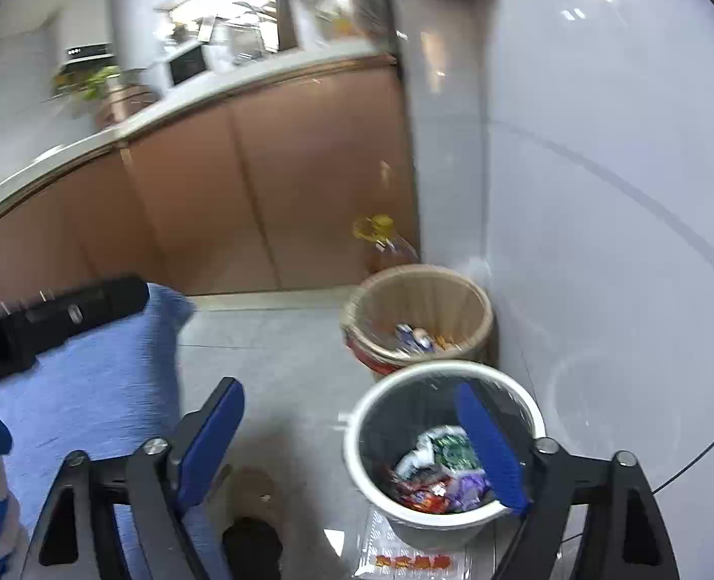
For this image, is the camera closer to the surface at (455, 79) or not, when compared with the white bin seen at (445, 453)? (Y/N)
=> N
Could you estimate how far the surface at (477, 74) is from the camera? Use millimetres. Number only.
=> 443
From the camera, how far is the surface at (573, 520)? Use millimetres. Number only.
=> 197
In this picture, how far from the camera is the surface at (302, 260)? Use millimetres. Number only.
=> 946
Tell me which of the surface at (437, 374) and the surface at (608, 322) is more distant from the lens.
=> surface at (437, 374)
